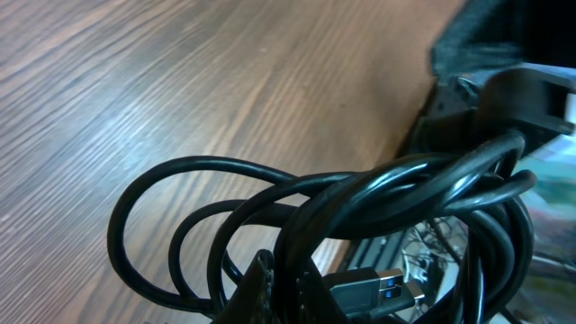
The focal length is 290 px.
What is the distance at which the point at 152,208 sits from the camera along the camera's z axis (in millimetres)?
271

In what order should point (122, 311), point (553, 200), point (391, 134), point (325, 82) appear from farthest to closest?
point (553, 200)
point (391, 134)
point (325, 82)
point (122, 311)

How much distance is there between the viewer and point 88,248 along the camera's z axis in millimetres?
245

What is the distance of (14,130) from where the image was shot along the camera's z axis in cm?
23.6

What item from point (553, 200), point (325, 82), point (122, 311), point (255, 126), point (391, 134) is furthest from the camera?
point (553, 200)

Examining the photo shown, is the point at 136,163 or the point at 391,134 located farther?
the point at 391,134

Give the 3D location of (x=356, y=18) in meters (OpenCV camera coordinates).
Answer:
(0.099, -0.209, 0.422)

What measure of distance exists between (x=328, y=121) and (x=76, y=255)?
0.293 m

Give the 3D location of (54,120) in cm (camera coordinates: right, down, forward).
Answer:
(-20.1, -3.7, 24.9)

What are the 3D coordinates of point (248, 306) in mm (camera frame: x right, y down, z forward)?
(-8, 30, 60)

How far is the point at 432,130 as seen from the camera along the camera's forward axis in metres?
0.386

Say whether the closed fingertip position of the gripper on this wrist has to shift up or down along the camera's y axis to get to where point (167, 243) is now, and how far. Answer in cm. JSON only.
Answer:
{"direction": "down", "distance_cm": 4.2}

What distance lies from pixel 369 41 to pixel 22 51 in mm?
396

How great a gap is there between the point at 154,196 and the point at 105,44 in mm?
152

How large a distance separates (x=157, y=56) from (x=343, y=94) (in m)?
0.227

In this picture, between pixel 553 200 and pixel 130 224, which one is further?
pixel 553 200

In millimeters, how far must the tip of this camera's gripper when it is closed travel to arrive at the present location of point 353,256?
268

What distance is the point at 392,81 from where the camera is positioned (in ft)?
1.422

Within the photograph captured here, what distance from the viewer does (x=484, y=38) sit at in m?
0.152

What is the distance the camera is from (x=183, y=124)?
0.294 m

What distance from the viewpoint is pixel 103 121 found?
26.5cm

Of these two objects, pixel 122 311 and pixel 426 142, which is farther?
pixel 426 142

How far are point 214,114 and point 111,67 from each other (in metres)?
0.104

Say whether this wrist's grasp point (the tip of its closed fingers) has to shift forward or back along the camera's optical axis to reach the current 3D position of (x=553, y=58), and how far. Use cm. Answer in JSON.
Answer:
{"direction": "forward", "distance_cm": 6.7}

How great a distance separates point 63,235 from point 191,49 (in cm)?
21.0

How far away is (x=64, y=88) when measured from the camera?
25.5 cm

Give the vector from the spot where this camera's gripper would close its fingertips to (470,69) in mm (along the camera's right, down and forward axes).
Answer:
(98, -84, 60)
